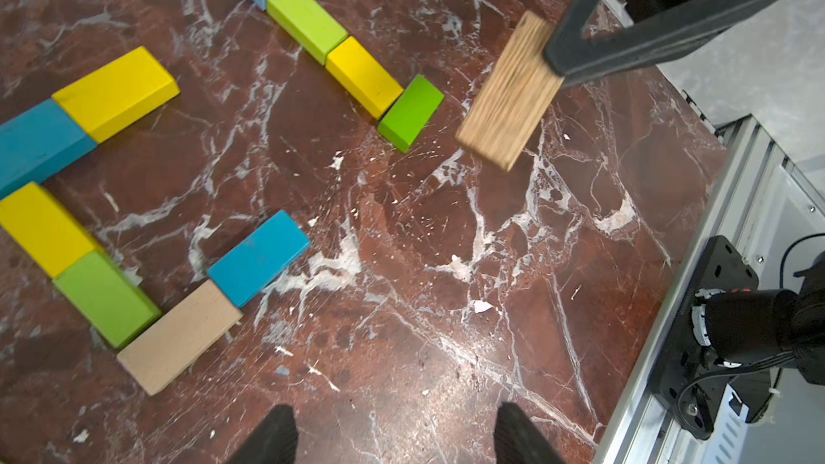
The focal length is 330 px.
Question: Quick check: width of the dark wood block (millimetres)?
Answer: 29mm.

